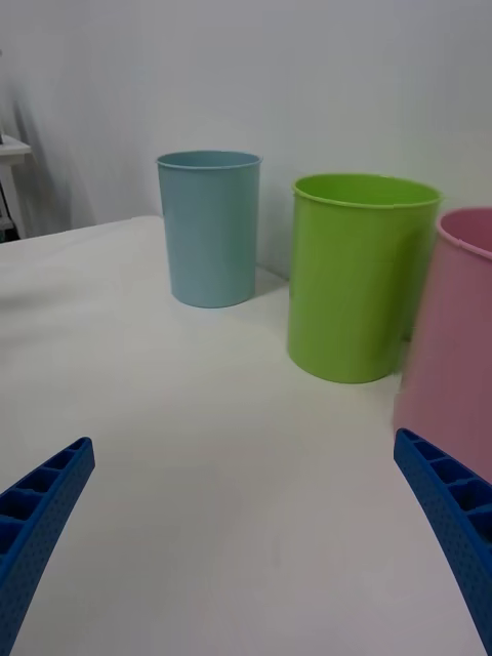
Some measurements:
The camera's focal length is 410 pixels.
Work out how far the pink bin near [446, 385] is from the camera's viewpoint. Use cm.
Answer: The pink bin near [446, 385] sits about 34.8 centimeters away.
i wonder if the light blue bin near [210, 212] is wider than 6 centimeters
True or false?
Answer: true
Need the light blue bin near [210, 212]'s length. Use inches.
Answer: Roughly 10.4 inches.
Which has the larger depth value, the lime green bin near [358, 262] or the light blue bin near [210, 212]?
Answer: The light blue bin is further away.
